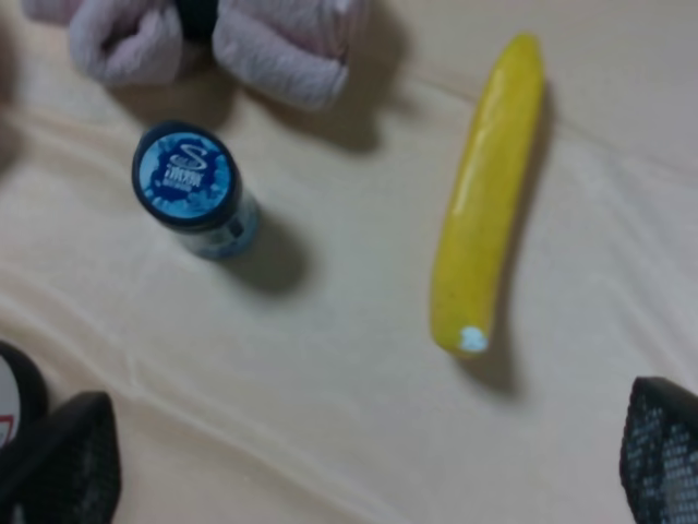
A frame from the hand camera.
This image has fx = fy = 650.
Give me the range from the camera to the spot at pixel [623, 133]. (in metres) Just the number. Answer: 0.402
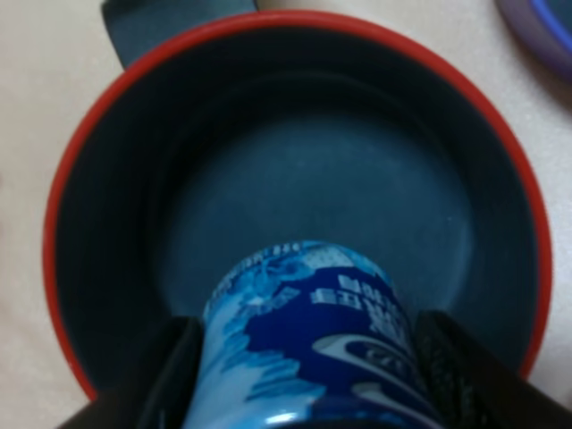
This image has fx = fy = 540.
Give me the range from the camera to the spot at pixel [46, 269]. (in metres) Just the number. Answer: 0.157
